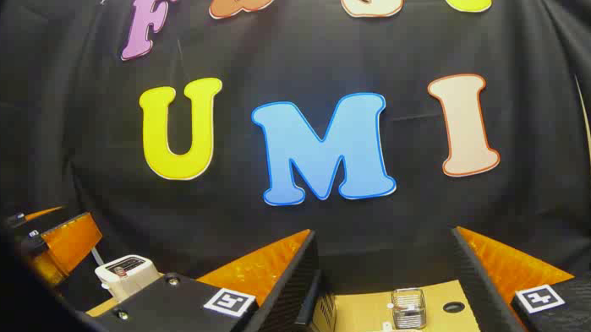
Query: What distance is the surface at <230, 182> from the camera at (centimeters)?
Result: 71.6 centimeters.
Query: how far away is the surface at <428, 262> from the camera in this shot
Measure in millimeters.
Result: 633 millimeters.
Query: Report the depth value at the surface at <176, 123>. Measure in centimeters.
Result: 73.2 centimeters.
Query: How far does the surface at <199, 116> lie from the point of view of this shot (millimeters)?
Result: 710 millimeters.
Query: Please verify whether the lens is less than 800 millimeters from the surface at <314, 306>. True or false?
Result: True.
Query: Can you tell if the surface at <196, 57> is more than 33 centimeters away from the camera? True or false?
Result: True.
